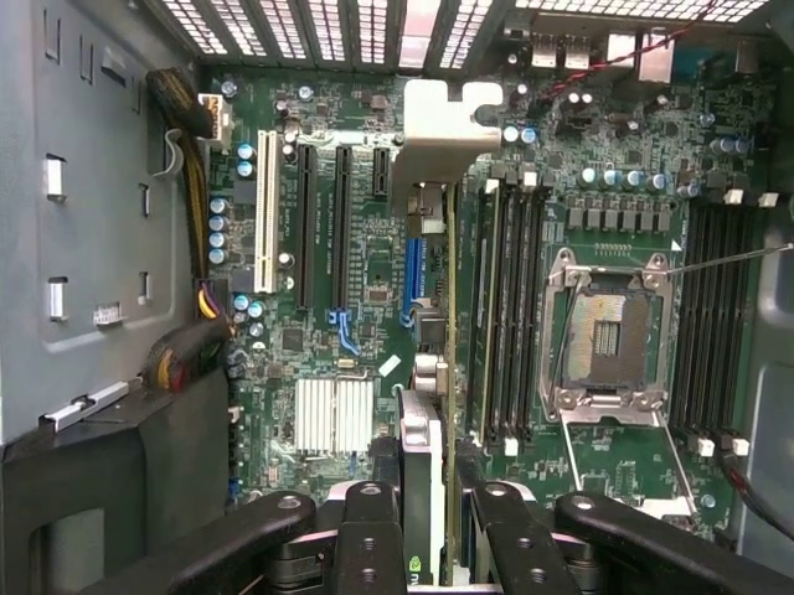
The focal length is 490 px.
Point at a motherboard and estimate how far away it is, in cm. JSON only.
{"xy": [611, 180], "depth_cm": 27.3}
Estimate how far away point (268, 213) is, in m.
0.261
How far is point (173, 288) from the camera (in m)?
0.247
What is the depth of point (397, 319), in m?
0.281
